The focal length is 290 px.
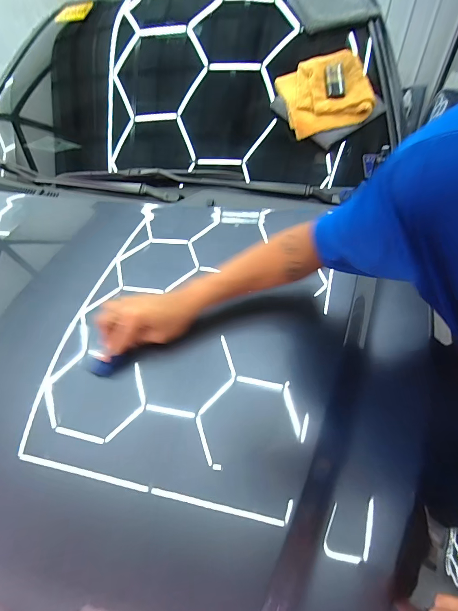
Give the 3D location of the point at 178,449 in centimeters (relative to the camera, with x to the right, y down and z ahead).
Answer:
(-16.6, 47.5, 96.7)

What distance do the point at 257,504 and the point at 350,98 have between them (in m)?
1.144

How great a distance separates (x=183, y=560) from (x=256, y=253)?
72.1 cm

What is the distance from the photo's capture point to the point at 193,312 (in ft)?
1.464

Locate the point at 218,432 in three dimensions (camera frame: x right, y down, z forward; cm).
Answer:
(-3.7, 44.8, 103.2)

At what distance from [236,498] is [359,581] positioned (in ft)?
1.109

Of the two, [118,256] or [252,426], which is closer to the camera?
[252,426]

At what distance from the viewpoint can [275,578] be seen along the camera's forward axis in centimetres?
66.1

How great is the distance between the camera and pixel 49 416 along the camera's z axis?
3.358 feet

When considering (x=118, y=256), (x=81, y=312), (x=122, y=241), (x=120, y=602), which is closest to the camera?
(x=120, y=602)

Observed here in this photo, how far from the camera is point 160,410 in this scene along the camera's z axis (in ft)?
3.542

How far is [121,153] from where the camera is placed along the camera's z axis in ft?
7.000

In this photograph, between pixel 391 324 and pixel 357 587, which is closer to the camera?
pixel 391 324

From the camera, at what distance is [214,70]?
1.592 metres

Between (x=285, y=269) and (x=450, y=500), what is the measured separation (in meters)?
0.430

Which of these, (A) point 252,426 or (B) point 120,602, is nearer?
(B) point 120,602

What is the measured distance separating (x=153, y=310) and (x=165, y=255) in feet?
4.996

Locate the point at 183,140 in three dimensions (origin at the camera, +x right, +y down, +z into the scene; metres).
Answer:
(-0.344, -1.250, 2.219)

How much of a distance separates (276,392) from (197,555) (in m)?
0.615

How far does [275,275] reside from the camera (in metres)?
0.453

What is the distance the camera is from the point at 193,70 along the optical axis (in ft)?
5.672

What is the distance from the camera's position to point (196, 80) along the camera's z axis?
1.648 meters

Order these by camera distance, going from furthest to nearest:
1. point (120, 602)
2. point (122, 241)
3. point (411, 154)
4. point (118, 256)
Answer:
point (122, 241)
point (118, 256)
point (120, 602)
point (411, 154)
